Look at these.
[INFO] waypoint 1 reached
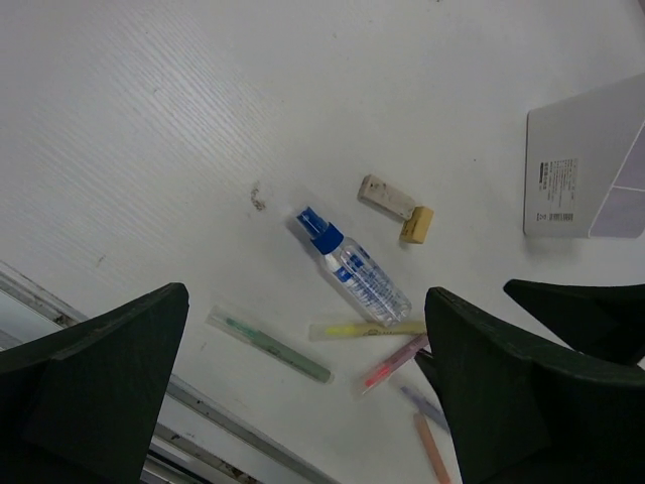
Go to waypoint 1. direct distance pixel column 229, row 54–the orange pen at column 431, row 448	39.9 cm
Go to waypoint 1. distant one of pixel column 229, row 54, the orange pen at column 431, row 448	the orange pen at column 431, row 448
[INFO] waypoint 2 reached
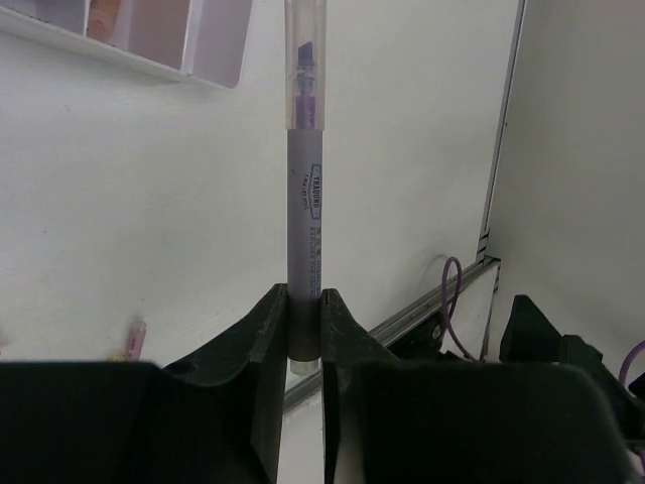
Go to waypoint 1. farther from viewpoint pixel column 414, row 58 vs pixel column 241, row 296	pixel column 414, row 58
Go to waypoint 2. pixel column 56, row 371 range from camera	3.3 cm
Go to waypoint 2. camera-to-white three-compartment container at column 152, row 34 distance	18.6 cm
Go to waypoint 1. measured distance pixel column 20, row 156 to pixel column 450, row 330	26.9 cm
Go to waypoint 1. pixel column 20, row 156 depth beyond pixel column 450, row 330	12.2 cm
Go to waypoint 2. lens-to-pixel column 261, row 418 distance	7.7 cm
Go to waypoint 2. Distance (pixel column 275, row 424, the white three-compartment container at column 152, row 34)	18.3 cm
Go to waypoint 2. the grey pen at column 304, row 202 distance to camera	12.2 cm
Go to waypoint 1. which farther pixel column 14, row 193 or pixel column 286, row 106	pixel column 286, row 106
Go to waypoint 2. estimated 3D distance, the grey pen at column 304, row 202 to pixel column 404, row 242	46.9 cm
